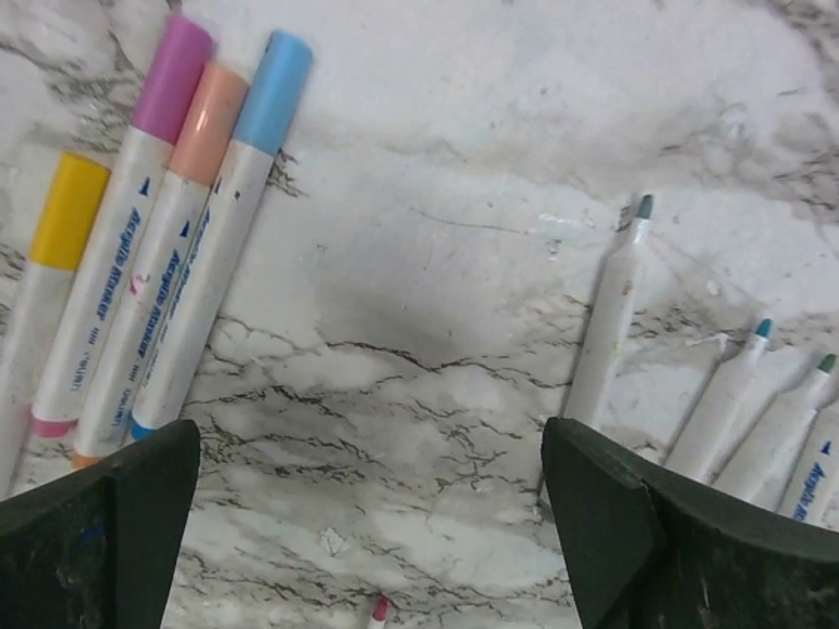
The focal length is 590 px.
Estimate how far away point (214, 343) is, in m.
0.179
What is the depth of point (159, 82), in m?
0.150
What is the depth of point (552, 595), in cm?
22.0
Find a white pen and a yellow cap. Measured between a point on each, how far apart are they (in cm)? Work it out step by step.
White pen: pixel (612, 310), depth ≈ 18.4 cm
Yellow cap: pixel (79, 181), depth ≈ 15.5 cm
Difference across the image ≈ 15.7 cm
Depth difference = 18.4 − 15.5 = 2.9 cm
Distance = √(difference across the image² + depth difference²) = √(15.7² + 2.9²) = 16.0 cm
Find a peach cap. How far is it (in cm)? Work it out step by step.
Position in the image: (202, 144)
Edges: (189, 178), (229, 71)
Span in the image = √((229 − 189)² + (178 − 71)²) = 114 px
Actual span ≈ 3.0 cm
Distance from the camera = focal length × actual span / span in the image = 590 × 3.0 / 114 = 15.5 cm
